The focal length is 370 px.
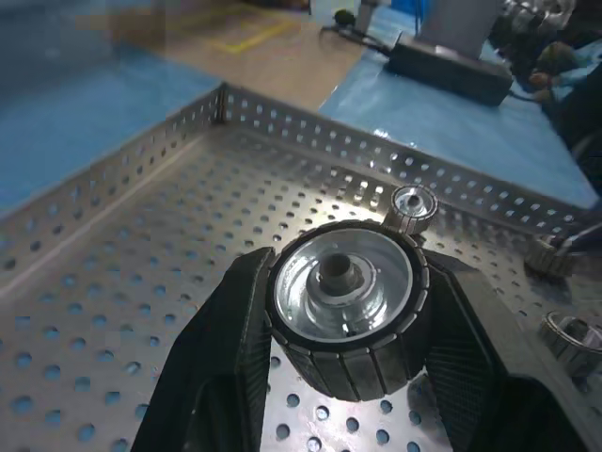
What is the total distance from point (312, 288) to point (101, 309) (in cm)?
14.7

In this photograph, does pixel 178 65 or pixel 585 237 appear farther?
pixel 178 65

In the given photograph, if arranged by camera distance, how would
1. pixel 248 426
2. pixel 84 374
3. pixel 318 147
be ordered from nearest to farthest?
pixel 248 426 < pixel 84 374 < pixel 318 147

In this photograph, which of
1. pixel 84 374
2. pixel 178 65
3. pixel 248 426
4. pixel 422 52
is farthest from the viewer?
pixel 422 52

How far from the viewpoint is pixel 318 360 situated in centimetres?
7.6

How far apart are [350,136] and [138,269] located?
224 mm

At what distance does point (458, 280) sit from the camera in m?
0.073

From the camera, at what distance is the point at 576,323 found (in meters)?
0.221

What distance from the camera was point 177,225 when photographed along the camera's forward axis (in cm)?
24.1

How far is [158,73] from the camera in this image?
40.3 cm

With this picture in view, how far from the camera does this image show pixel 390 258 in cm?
8.7

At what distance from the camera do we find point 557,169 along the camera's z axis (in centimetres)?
45.4

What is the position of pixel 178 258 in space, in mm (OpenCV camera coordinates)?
(-72, 17, 222)

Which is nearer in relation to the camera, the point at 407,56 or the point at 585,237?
the point at 585,237

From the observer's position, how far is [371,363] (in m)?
0.075

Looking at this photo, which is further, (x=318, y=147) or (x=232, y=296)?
(x=318, y=147)

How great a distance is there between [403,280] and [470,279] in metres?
0.014

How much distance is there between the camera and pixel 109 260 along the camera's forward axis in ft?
0.688

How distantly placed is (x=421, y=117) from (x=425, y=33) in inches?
13.15

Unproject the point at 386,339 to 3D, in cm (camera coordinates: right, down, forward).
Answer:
(1.7, 2.1, 7.2)

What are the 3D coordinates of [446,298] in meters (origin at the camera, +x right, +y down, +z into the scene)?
(0.030, 0.014, 0.075)

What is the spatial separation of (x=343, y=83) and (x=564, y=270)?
366mm

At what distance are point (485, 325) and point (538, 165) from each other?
19.00 inches
